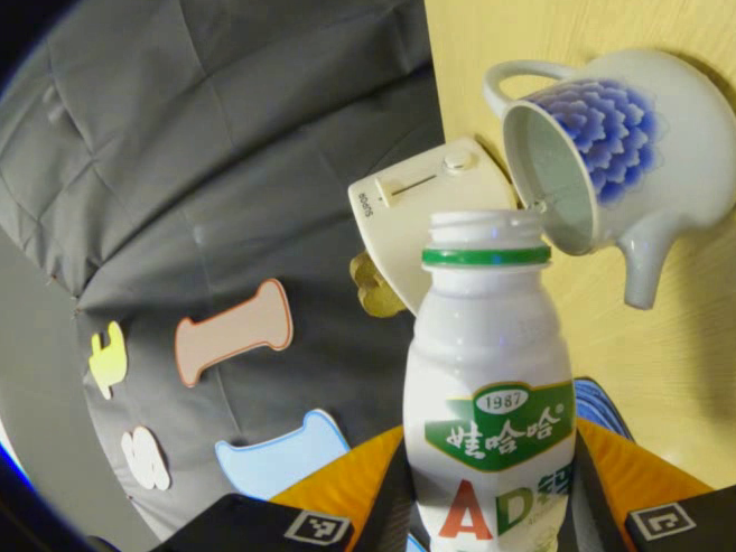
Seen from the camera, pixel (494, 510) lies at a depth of 8.1 cm.
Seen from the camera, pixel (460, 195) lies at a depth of 26.9 cm.
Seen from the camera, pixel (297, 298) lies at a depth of 58.8 cm.
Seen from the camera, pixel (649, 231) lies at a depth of 7.6 cm.
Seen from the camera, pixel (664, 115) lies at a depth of 6.1 cm.
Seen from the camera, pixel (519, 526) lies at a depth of 8.3 cm.
